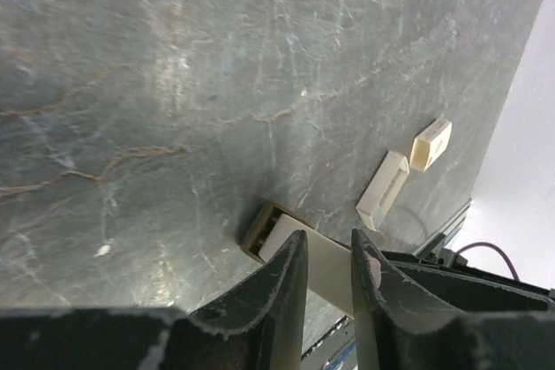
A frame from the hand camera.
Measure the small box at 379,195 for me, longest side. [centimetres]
6 cm

